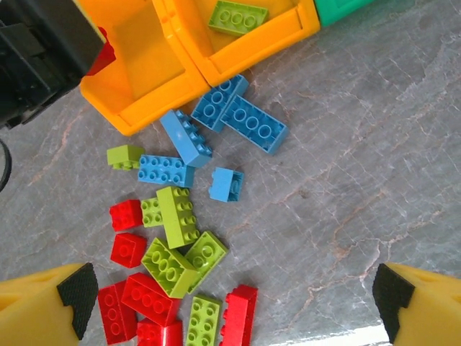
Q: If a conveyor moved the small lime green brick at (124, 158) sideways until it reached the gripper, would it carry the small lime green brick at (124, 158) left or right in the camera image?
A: right
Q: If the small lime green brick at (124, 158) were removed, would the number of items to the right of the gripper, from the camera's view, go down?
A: no
